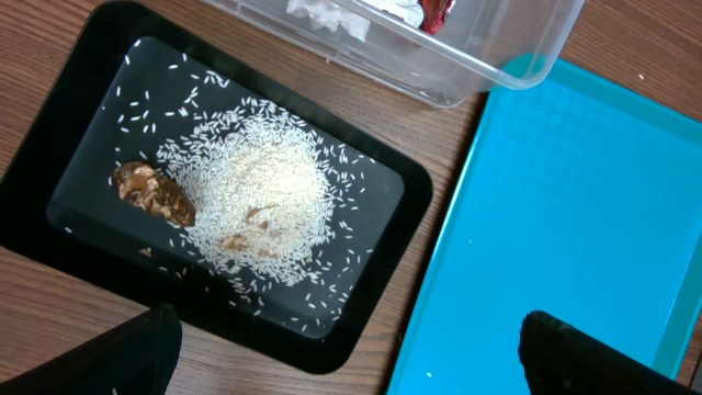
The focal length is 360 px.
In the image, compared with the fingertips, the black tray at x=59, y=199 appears higher.
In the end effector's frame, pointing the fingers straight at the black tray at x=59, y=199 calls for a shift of 0.223 metres left and 0.047 metres down.
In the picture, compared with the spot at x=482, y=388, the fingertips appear higher.
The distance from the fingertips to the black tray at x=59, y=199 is 0.285 metres.
